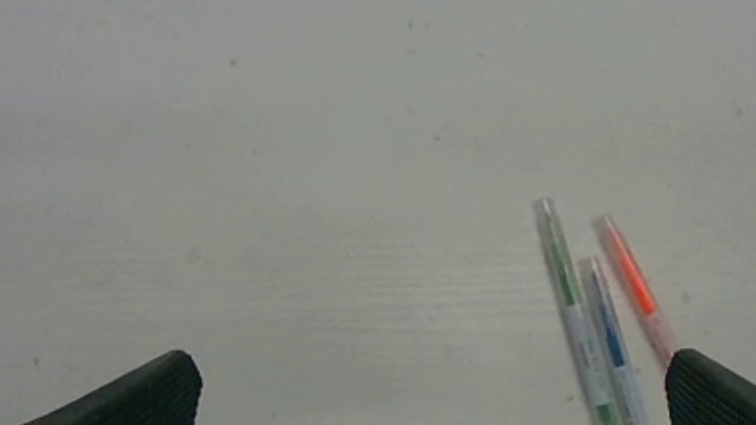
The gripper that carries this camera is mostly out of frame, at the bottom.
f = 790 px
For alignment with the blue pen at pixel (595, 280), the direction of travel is right.
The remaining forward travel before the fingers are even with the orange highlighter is 5.9in.
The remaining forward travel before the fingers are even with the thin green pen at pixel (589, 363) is 5.2in.
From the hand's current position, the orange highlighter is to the right.
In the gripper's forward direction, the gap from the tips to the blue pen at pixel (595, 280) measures 6.6in.
